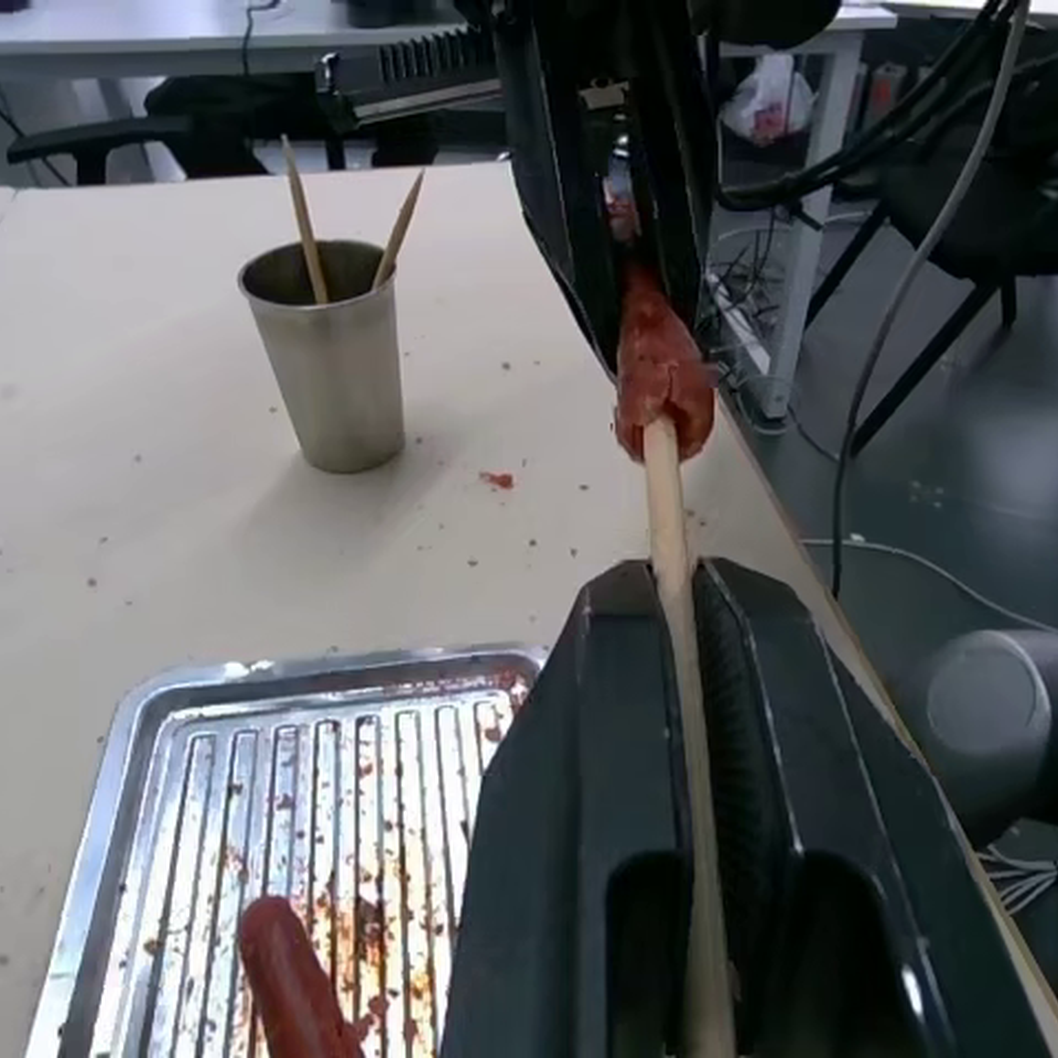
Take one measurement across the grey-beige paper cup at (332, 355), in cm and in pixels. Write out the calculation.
Real size ~ 5.4 cm
Endpoints: (275, 376), (395, 332)
Apparent size = sqrt((395 - 275)**2 + (376 - 332)**2) = 128 px
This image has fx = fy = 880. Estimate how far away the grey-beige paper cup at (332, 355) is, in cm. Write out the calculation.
Distance from the camera = focal length * real size / apparent size = 880 * 5.4 / 128 = 37.1 cm
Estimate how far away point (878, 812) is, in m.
0.06
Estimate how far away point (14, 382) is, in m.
0.45
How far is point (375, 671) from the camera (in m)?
0.29
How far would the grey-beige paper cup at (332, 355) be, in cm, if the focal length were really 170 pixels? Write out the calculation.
Distance from the camera = focal length * real size / apparent size = 170 * 5.4 / 128 = 7.2 cm
